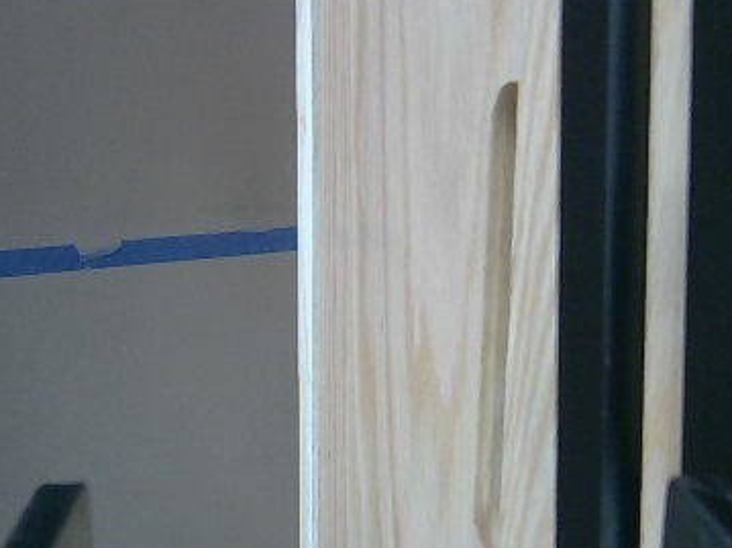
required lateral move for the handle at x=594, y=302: right
